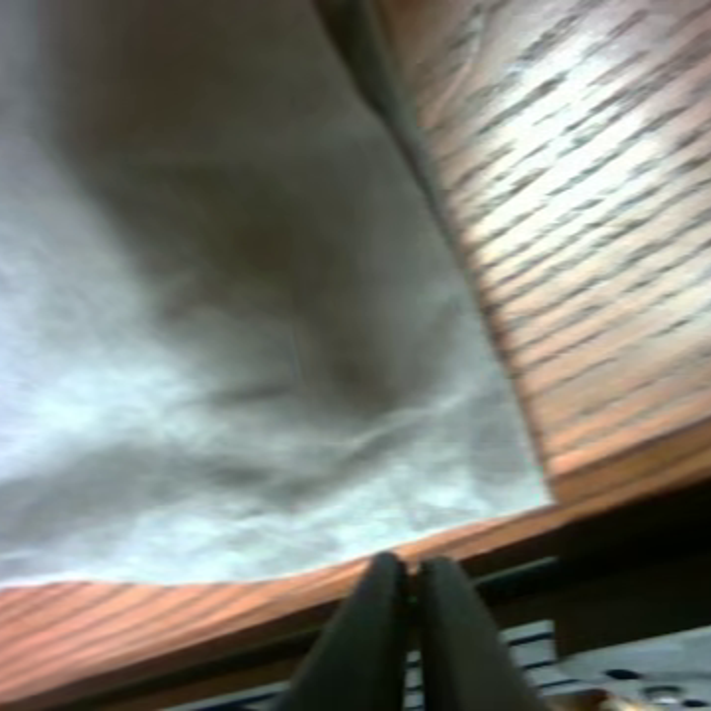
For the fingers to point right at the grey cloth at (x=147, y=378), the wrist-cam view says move up.
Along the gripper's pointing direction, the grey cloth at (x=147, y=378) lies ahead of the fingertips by 1.8 cm.
